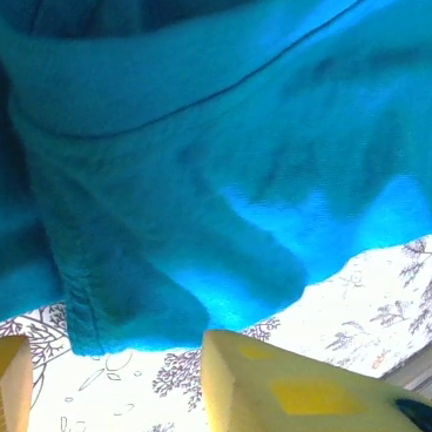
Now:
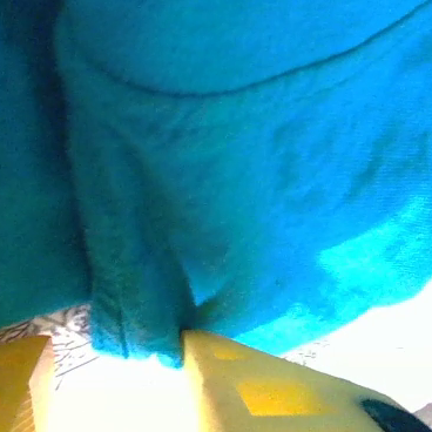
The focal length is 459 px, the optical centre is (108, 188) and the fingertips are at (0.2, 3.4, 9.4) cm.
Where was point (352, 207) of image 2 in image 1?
[261, 205]
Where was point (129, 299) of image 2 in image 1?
[92, 296]
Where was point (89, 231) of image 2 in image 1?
[54, 245]
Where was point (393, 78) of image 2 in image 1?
[278, 103]
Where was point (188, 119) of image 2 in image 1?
[107, 152]
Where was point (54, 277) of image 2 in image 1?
[31, 282]
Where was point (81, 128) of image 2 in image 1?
[36, 165]
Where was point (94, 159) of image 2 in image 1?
[49, 188]
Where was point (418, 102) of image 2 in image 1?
[301, 120]
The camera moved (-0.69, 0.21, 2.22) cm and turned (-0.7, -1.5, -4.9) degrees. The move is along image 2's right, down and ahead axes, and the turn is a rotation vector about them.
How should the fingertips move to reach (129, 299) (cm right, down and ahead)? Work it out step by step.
In image 1: (92, 296)
Lens distortion: small
With the camera's turn undone = (92, 296) rotated by (0.7, 1.5, 4.9) degrees = (95, 289)
Disparity in x = 95 − 129 = -34 px
Pixels from centre = 95 − 108 = -13 px
Depth = (focal length × move right − pixels from centre × move ahead) ÷ disparity = (459 × (-0.69) − (-13) × 2.22) ÷ (-34) = (-316.71 − (-28.86)) ÷ (-34) = -287.85 ÷ (-34) = 8.5 cm
Right of the camera = (x − centre x) × depth ÷ focal length = (129 − 108) × 8.5 ÷ 459 = 0.4 cm
Down from the camera = (y − centre y) × depth ÷ focal length = (299 − 188) × 8.5 ÷ 459 = 2.1 cm
From the fingertips = (right, down, depth) − fingertips = (0.4, 2.1, 8.5) − (0.2, 3.4, 9.4) = (0.2, -1.3, -0.9) cm
Is that point where the fingertips would close? maybe
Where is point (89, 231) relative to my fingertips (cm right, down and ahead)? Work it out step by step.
In image 1: (54, 245)
Lens distortion: small
With the camera's turn undone = (54, 245) rotated by (0.7, 1.5, 4.9) degrees = (62, 235)
Disparity in x = 62 − 89 = -27 px
Pixels from centre = 62 − 108 = -46 px
Depth = (focal length × move right − pixels from centre × move ahead) ÷ disparity = (459 × (-0.69) − (-46) × 2.22) ÷ (-27) = (-316.71 − (-102.12)) ÷ (-27) = -214.59 ÷ (-27) = 7.9 cm
Right of the camera = (x − centre x) × depth ÷ focal length = (89 − 108) × 7.9 ÷ 459 = -0.3 cm
Down from the camera = (y − centre y) × depth ÷ focal length = (231 − 188) × 7.9 ÷ 459 = 0.7 cm
From the fingertips = (right, down, depth) − fingertips = (-0.3, 0.7, 7.9) − (0.2, 3.4, 9.4) = (-0.5, -2.7, -1.5) cm
Is that point where the fingertips would close? no
